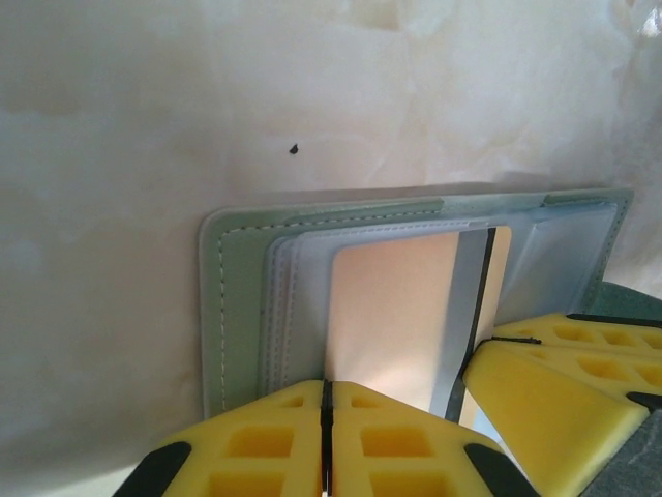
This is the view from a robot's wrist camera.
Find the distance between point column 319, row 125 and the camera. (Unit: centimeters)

7.5cm

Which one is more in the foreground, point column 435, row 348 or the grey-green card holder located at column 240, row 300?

the grey-green card holder located at column 240, row 300

